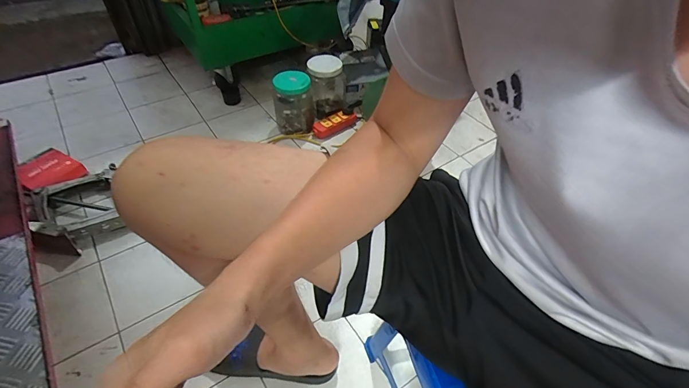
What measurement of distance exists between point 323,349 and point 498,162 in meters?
0.449

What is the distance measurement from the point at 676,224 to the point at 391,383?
1.978 ft

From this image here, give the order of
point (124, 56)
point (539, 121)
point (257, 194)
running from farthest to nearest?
point (124, 56) > point (257, 194) > point (539, 121)

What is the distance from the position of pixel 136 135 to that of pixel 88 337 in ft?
2.073

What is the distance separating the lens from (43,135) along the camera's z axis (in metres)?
1.015

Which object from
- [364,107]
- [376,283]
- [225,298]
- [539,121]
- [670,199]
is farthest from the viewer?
[364,107]

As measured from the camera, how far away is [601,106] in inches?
7.42

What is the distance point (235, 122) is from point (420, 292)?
982mm

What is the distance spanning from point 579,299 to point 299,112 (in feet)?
3.044

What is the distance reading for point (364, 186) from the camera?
0.332 m

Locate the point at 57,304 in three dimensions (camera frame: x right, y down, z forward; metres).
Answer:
(-0.578, 0.222, 0.725)

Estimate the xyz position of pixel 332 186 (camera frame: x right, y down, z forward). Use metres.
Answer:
(-0.011, -0.007, 0.329)

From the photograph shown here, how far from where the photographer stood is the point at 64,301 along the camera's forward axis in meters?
0.735

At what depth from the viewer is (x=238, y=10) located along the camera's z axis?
4.456ft

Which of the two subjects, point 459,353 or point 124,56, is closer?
point 459,353

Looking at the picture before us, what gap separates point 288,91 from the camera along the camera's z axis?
1.057 m

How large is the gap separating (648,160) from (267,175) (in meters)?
0.299

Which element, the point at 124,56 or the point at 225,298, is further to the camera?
the point at 124,56

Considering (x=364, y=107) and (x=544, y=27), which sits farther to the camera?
(x=364, y=107)

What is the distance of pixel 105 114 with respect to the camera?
1.135 m

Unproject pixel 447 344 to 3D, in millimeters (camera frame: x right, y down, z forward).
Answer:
(115, 167, 399)

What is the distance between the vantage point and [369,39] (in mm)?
1473

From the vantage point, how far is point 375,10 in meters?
1.485
